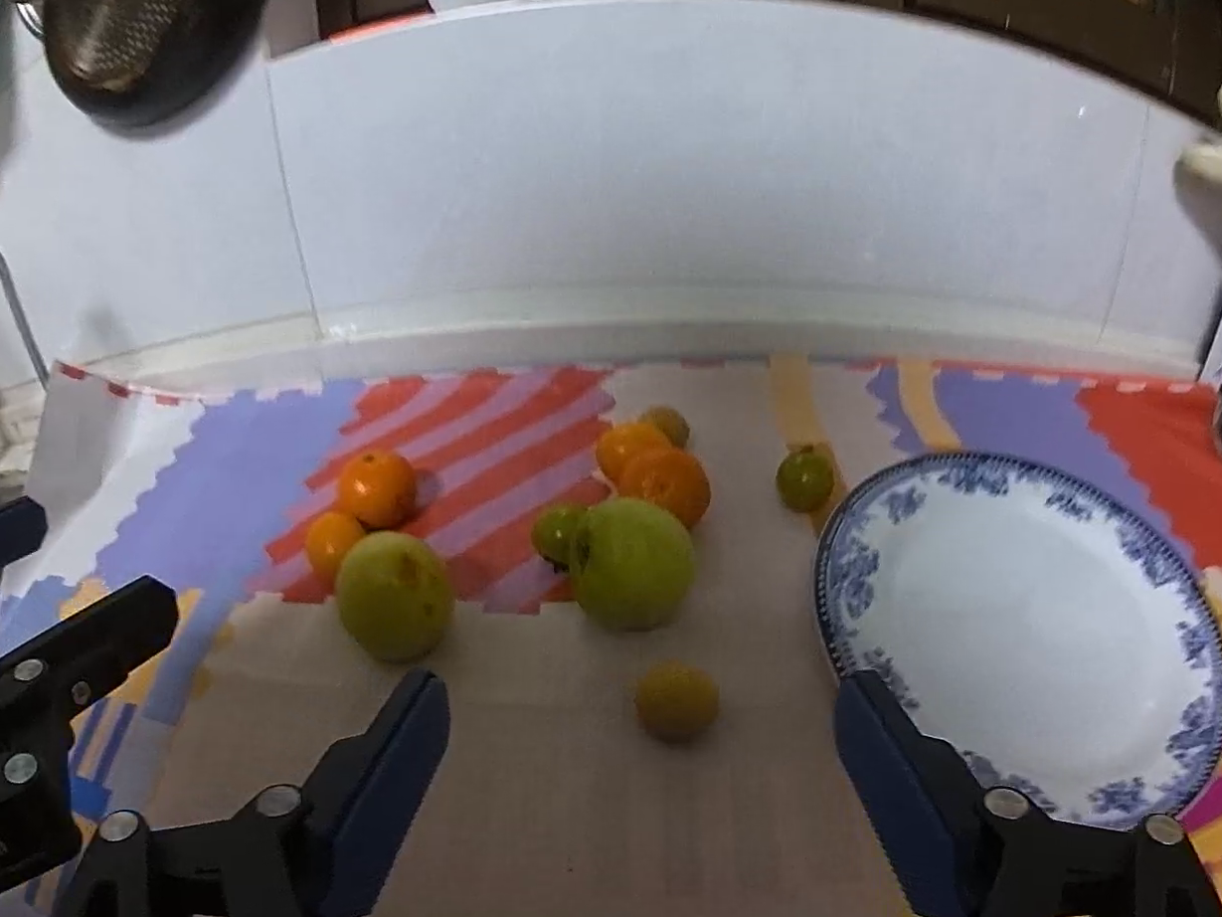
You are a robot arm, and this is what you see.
Which is larger in real life: the small yellow fruit at (679,700) or the greener apple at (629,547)? Answer: the greener apple
Someone wants to drag the small yellow fruit at (679,700) to the small green lime-like fruit at (392,584). Do they drag it right or left in the picture? Answer: left
In this wrist-camera shot, is the greener apple to the right or the left of the small green lime-like fruit at (392,584)? Answer: right
with the small yellow fruit at (679,700) as reference, is the greener apple up or down in the image Answer: up
